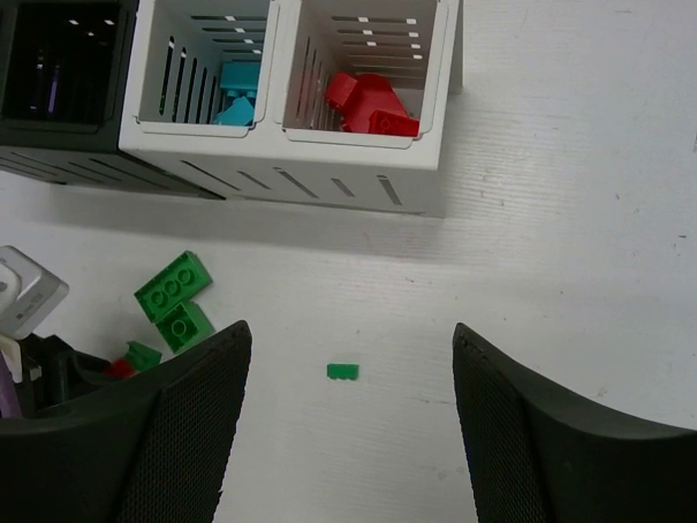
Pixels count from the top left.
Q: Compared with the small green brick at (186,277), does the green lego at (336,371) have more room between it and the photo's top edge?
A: yes
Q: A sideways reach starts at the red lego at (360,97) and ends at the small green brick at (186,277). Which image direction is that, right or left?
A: left
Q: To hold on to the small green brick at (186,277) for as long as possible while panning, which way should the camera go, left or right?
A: left
